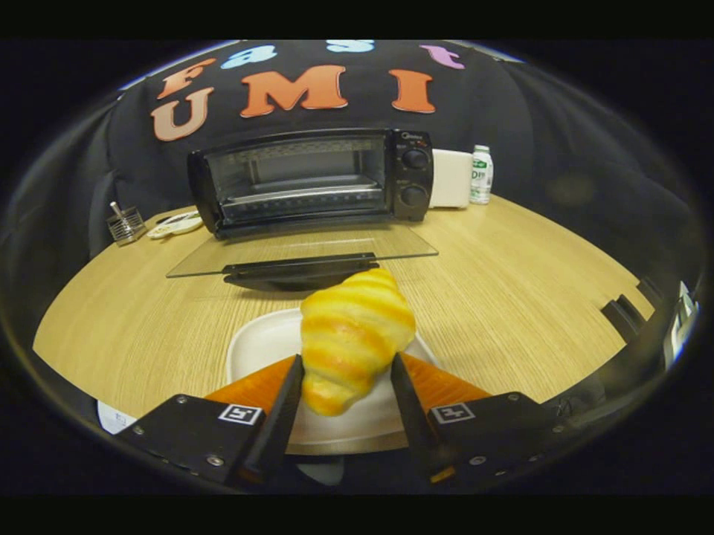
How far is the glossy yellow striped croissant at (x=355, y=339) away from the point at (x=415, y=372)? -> 0.049 m
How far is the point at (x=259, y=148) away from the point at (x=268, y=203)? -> 0.118 m
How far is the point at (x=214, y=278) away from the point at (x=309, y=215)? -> 0.204 m
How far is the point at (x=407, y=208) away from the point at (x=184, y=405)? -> 0.411 m
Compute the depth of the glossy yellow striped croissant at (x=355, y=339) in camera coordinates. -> 0.114 m
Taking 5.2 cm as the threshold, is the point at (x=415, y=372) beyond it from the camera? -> yes
